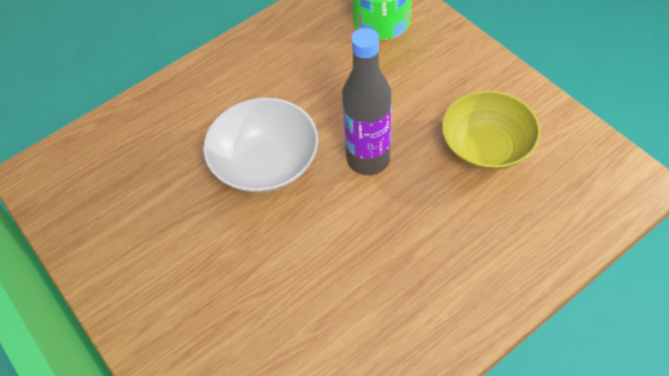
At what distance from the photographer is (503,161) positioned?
100.3 centimetres

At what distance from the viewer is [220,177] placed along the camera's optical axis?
96.3 cm

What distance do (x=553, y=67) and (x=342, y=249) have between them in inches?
49.28

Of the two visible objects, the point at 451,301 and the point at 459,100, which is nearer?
the point at 451,301

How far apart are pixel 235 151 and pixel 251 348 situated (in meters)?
0.284

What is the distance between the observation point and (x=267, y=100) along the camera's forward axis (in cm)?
102.8

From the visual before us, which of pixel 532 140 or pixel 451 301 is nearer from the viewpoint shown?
pixel 451 301

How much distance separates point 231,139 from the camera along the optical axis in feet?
3.383

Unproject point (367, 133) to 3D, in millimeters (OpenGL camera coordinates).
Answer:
(41, 68, -929)

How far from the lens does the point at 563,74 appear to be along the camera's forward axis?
1.973 meters

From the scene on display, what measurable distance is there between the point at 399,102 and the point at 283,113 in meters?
0.171

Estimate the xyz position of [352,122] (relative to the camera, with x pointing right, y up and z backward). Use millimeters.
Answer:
(22, 81, -920)

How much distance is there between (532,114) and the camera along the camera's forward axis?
996 millimetres

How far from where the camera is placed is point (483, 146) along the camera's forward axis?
1.018 m

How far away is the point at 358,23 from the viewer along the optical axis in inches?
44.52

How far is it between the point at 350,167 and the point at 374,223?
0.092 m
